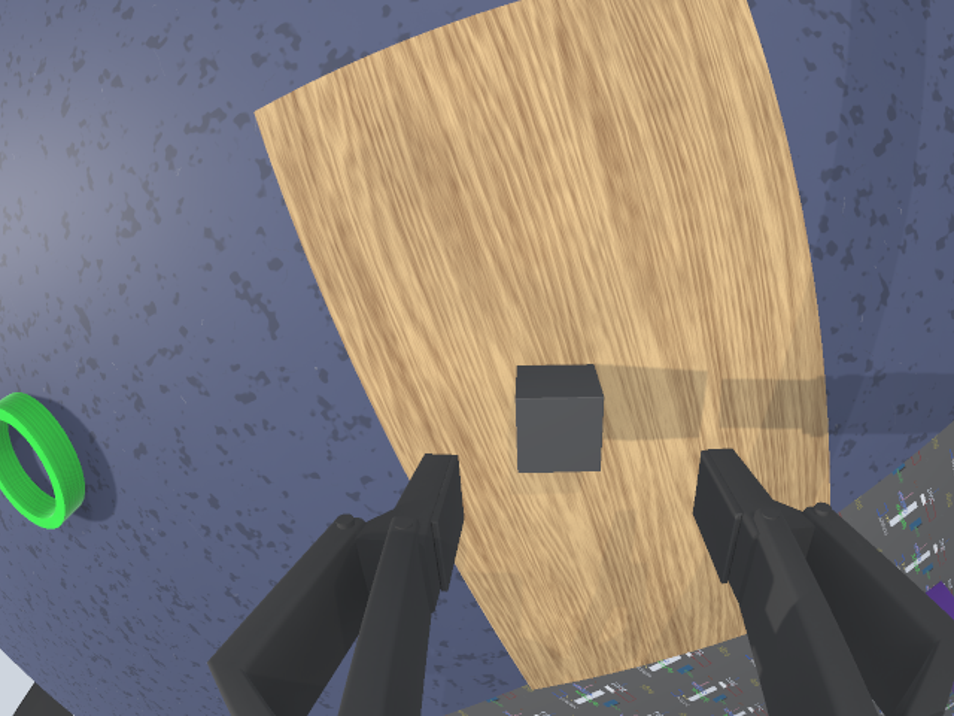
Distance from the claw tips to the block at (558,418) is estimated at 0.045 m.
The roll of tape at (49,451) sits 0.320 m from the gripper's fingertips.
The lateral correction needed for the point at (204,357) is to the left.
The gripper is lined up with the point at (9,322) once it moves 0.345 m to the left and 0.043 m up.
To face the point at (204,357) head-on, the arm should shift in its camera frame up.
Laterally, the point at (36,351) lies away from the gripper tips by 0.320 m to the left.
